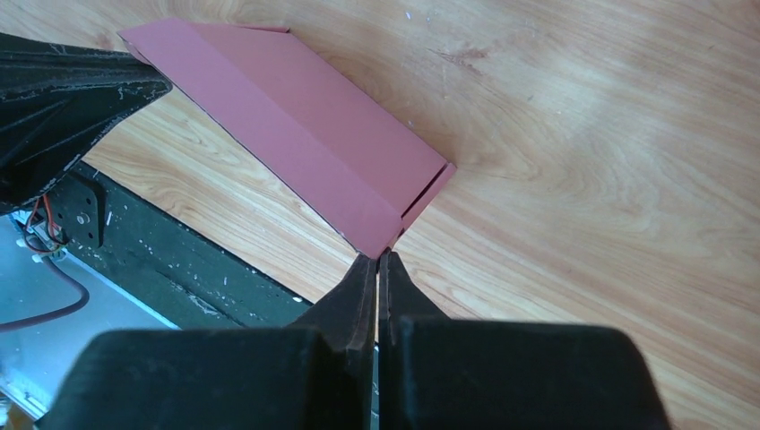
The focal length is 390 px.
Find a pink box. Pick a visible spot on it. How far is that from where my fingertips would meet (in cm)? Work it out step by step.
Where the fingertips would meet: at (360, 259), depth ≈ 14.9 cm
Pink box: at (297, 125), depth ≈ 15.4 cm
Forward = object depth - fingertip depth = 15.4 - 14.9 = 0.5 cm
Right of the fingertips ≈ -2.6 cm
Down from the fingertips ≈ -5.3 cm
Distance = √(forward² + right² + down²) = √(0.5² + (-2.6)² + (-5.3)²) = 5.9 cm
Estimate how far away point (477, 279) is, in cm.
23.5
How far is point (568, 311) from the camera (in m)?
0.22
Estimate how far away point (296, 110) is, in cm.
16.1
